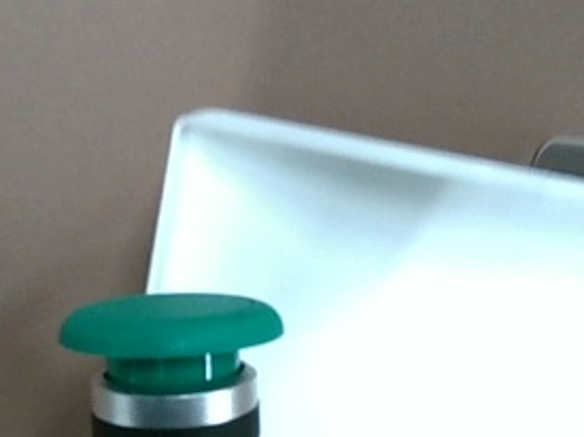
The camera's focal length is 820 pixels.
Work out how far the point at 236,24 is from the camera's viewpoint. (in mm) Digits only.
315
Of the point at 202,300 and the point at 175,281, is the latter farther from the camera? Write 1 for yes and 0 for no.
1
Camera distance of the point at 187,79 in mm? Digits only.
316
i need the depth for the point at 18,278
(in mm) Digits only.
317
